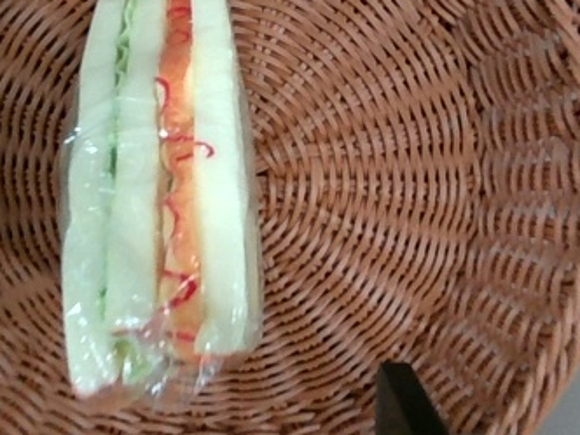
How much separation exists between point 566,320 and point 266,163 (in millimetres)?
124

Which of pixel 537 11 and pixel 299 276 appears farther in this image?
pixel 299 276

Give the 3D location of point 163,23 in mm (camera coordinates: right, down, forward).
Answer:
(-43, -66, 224)

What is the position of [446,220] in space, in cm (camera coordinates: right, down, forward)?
(6.3, 0.1, 27.9)

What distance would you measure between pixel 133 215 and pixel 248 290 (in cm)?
3.8

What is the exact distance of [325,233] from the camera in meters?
0.276

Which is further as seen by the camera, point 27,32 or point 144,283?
point 27,32

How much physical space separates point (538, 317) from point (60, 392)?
0.196 m

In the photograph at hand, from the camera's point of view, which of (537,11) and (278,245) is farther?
(278,245)

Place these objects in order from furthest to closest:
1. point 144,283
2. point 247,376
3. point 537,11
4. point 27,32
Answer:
point 247,376 > point 27,32 > point 537,11 > point 144,283

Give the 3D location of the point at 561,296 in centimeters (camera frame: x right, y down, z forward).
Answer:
(9.7, 2.8, 24.8)

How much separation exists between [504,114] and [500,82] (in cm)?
1.3

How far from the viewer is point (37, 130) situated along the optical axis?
0.269 metres

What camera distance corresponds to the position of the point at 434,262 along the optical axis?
0.930 ft

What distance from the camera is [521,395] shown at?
249mm

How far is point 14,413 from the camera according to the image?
275mm

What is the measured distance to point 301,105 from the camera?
26.6 cm

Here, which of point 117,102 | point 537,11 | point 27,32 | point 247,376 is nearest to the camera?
point 117,102

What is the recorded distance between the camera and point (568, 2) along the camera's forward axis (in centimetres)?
22.6

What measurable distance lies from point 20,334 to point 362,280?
0.147m

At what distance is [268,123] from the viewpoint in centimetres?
26.7

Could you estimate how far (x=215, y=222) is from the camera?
0.602ft

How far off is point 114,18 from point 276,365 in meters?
0.156
